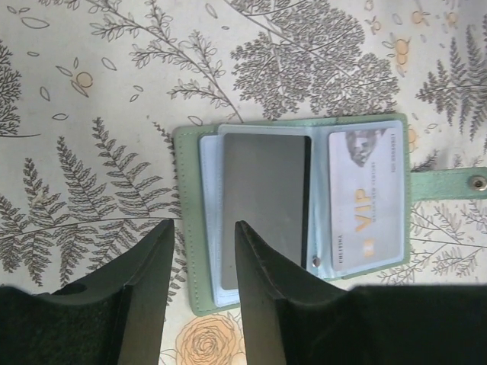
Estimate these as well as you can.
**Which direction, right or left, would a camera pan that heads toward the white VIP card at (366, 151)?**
Right

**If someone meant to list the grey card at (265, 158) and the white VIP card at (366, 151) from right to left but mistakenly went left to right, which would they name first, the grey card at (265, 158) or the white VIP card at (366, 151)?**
The grey card

